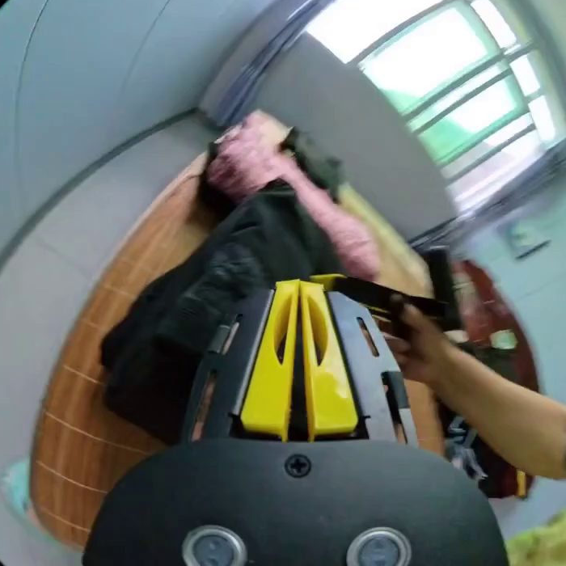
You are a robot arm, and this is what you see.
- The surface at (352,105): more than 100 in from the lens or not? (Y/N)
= N
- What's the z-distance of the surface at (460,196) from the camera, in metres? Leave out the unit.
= 2.056
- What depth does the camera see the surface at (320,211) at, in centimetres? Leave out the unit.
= 54.7
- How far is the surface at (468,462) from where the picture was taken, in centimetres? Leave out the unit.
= 60.5
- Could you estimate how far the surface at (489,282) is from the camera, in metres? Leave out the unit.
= 1.732
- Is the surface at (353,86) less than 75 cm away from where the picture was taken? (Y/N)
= N
